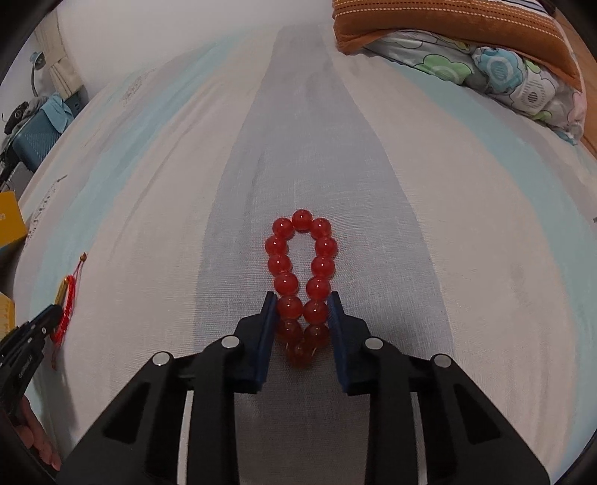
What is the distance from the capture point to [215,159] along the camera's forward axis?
20.7 centimetres

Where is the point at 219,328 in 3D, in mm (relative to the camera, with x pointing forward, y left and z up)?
(118, 48, -48)

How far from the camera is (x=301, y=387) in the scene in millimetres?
100

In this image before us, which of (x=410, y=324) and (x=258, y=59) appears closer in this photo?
(x=410, y=324)

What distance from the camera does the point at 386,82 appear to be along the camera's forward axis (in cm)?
32.2

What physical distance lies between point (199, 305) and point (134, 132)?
0.395 m

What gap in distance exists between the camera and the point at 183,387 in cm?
6.0

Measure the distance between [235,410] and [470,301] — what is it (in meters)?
0.151

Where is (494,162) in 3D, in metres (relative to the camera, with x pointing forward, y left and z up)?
(0.186, -0.220, 0.093)

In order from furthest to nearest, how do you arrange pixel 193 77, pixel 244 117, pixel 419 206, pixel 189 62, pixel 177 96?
pixel 189 62
pixel 193 77
pixel 177 96
pixel 244 117
pixel 419 206

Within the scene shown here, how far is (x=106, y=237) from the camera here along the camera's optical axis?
0.165 m

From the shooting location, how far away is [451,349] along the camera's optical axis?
0.101 metres

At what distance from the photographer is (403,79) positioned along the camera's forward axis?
337mm

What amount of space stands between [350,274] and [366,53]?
0.615 metres

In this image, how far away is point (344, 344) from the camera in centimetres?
7.7

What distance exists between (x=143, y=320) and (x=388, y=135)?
0.891ft

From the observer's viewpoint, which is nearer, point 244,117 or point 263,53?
point 244,117

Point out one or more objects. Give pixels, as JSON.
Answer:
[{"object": "red bead bracelet", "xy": [300, 261]}, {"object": "cord bracelet", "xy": [66, 298]}]
